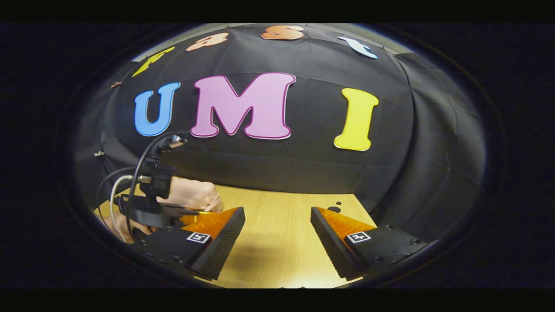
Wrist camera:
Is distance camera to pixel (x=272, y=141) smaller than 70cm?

Yes.

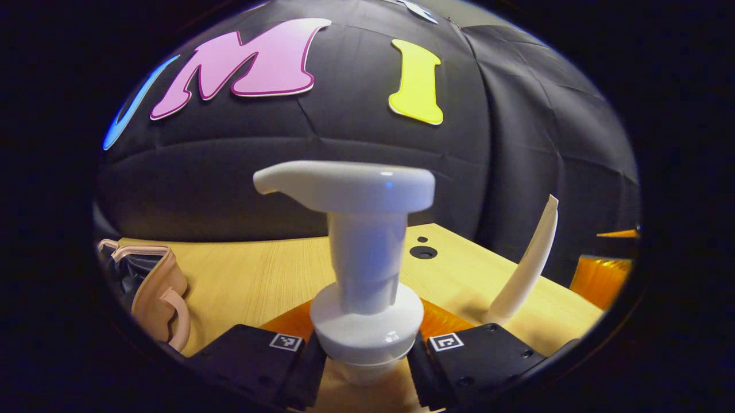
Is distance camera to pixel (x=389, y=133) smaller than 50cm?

Yes.

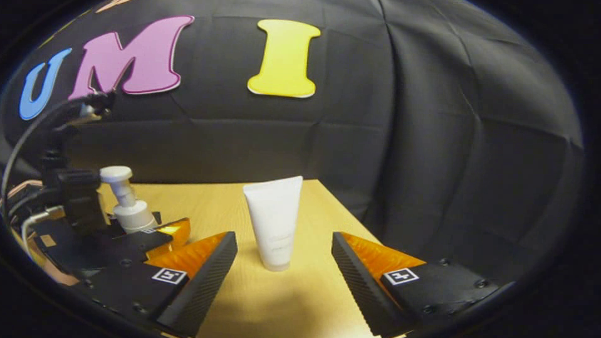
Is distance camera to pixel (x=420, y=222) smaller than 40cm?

No.

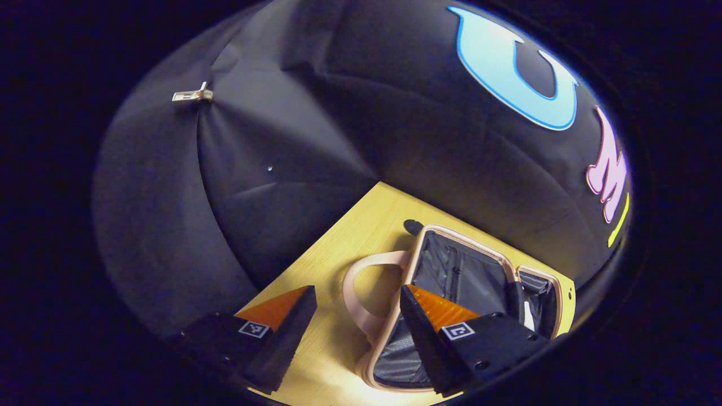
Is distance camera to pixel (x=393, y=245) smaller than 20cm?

No.

